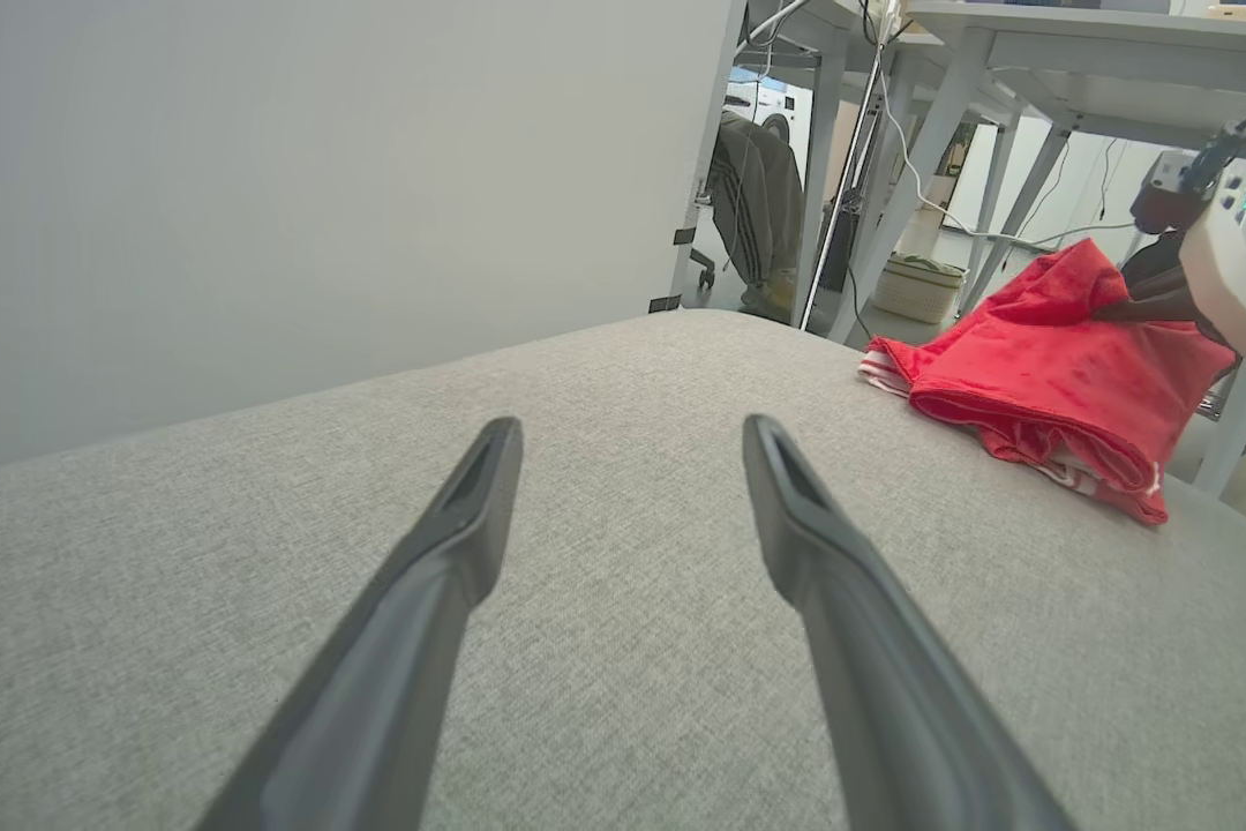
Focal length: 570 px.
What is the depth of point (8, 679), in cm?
12.6
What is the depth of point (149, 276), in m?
0.39
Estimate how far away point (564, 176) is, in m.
0.58
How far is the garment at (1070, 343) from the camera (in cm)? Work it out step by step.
True size ≈ 13.7 cm
Opposite edges: (1002, 458), (1115, 269)
Size in the image = √((1115 - 1002)² + (458 - 269)²) = 220 px
Depth = focal length · true size / size in the image = 570 · 13.7 / 220 = 35.5 cm
